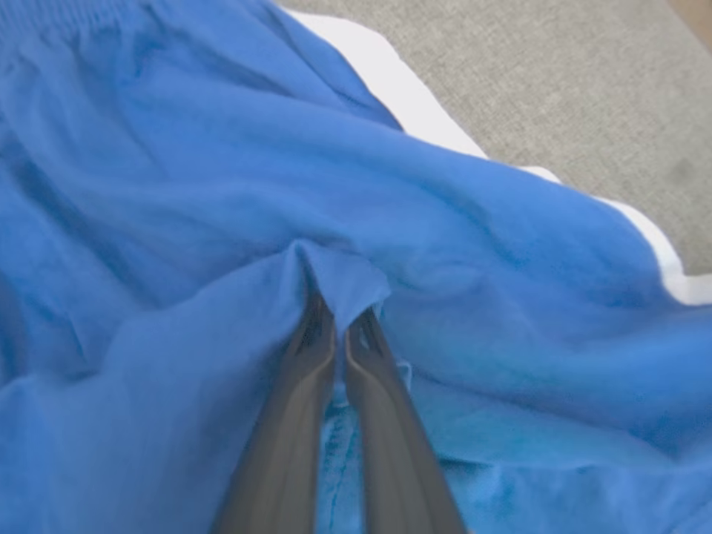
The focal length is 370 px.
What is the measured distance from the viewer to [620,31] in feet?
0.56

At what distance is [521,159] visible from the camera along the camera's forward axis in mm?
147

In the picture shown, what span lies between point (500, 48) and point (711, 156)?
0.339ft

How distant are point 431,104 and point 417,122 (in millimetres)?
10

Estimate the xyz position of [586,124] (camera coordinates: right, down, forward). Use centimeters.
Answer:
(9.3, -5.8, 15.5)

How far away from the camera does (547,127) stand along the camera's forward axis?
151 millimetres

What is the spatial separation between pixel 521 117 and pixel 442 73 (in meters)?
0.04

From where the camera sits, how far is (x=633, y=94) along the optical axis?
163mm

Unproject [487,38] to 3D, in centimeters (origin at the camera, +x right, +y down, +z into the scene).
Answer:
(5.4, -9.5, 15.4)

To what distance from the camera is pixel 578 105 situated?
0.512 ft

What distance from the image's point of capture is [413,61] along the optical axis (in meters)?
0.15

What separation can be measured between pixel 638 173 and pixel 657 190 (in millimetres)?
10

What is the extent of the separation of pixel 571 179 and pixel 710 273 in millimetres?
67

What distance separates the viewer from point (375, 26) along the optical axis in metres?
0.15

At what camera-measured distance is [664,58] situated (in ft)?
0.56

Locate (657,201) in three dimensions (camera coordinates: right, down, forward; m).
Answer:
(0.120, -0.026, 0.154)

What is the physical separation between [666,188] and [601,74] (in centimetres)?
5.4

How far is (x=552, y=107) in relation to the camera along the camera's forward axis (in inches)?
6.04
